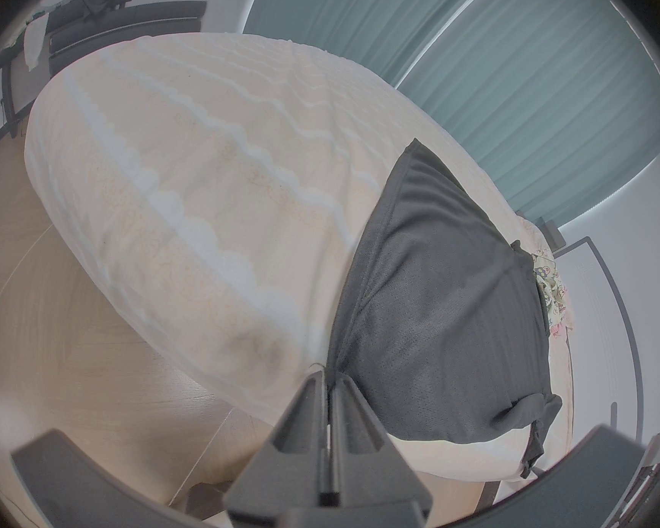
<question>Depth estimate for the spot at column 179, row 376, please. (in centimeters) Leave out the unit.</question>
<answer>34.1</answer>
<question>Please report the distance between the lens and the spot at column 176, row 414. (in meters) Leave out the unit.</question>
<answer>0.298</answer>
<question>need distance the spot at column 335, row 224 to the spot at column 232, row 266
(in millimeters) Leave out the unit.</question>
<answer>73</answer>
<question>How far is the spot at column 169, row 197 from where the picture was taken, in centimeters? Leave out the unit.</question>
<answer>9.1</answer>
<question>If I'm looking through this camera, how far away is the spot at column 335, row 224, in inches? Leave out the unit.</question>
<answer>5.3</answer>
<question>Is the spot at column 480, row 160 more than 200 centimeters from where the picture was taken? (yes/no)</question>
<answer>no</answer>
